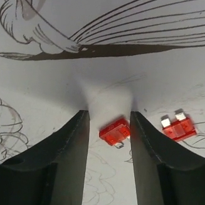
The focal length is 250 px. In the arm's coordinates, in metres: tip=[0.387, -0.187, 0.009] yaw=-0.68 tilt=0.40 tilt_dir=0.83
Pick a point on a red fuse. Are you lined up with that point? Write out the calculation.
Red fuse: at (115, 132)
Going straight down, the gripper lands at: (101, 113)
Gap right in the image ≈ 0.009 m
Gap up in the image ≈ -0.014 m
Image right, in the arm's axes = (cos(yaw), sin(yaw)) = (cos(-0.68), sin(-0.68)) = (0.778, -0.629)
Image up, in the arm's axes = (-sin(yaw), cos(yaw)) = (0.629, 0.778)
Move = gap right × image right + gap up × image up = 0.009 × (0.778, -0.629) + (-0.014) × (0.629, 0.778) = (-0.002, -0.017) m
New position = tip + move = (0.387, -0.187) + (-0.002, -0.017) = (0.385, -0.204) m
Length of the move = √((-0.002)² + (-0.017)²) = 0.017 m
Lined up (within 0.02 m)? 0.017 < 0.02, so yes
